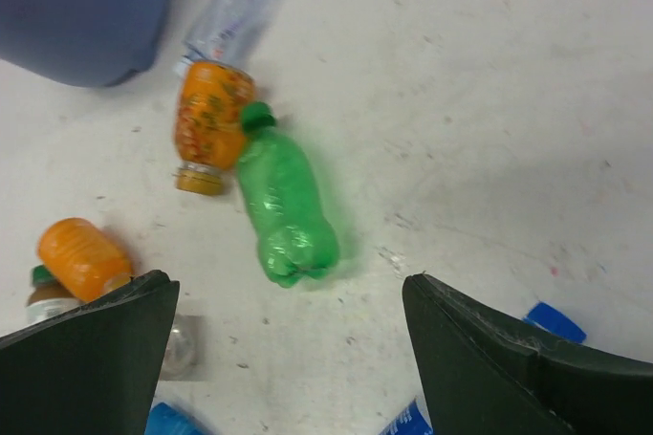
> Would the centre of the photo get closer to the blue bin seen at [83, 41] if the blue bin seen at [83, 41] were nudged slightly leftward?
no
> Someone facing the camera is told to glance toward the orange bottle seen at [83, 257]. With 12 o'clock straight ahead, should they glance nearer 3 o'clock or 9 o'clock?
3 o'clock
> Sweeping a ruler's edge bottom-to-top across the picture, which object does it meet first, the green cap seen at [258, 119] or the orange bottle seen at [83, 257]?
the orange bottle
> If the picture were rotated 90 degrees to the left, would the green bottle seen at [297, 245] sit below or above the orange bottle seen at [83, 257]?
above
